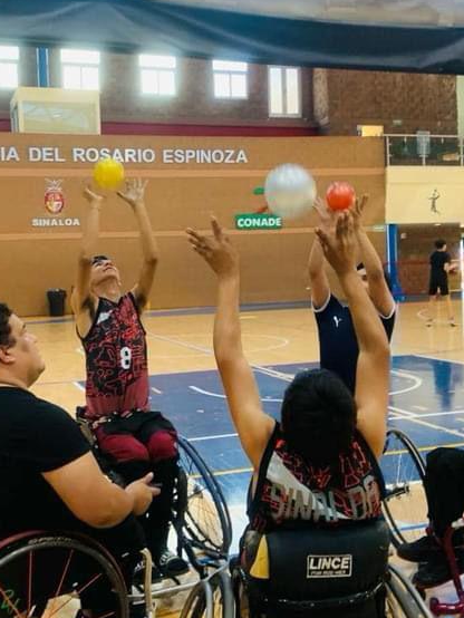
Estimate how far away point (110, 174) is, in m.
3.867
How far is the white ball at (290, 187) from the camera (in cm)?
295.5
